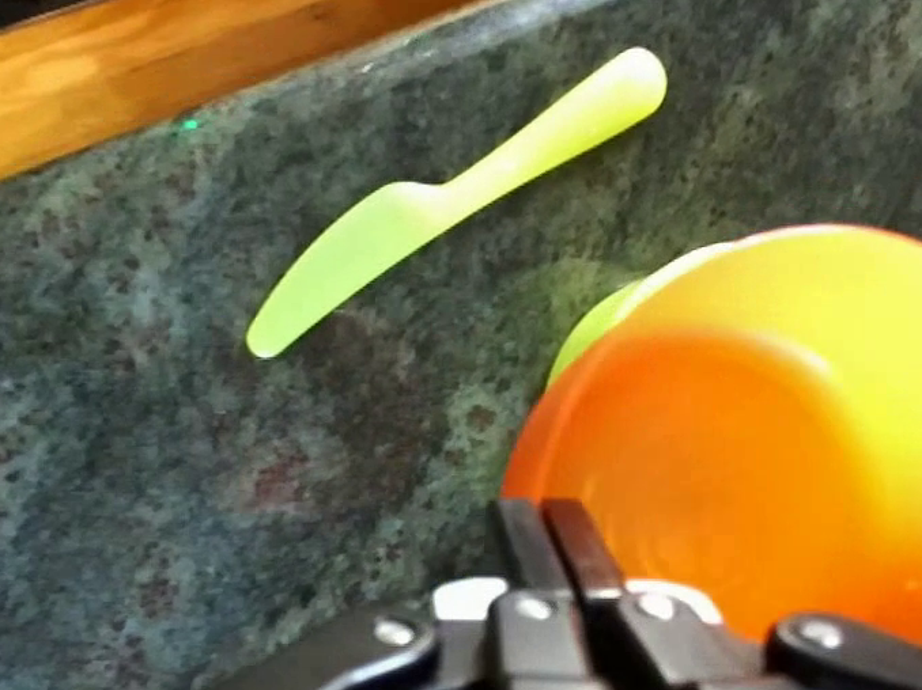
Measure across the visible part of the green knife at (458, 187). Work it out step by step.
Actual size ≈ 16.6 cm
Opposite edges: (253, 319), (658, 59)
Size in the image = √((658 - 253)² + (319 - 59)²) = 481 px
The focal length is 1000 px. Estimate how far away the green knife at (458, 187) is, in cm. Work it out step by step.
Distance from the camera = focal length · actual size / size in the image = 1000 · 16.6 / 481 = 34.5 cm
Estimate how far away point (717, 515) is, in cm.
21.5
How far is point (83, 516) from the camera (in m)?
0.305
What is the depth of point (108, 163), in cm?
29.5
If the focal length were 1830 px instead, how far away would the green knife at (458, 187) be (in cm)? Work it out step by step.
Distance from the camera = focal length · actual size / size in the image = 1830 · 16.6 / 481 = 63.2 cm
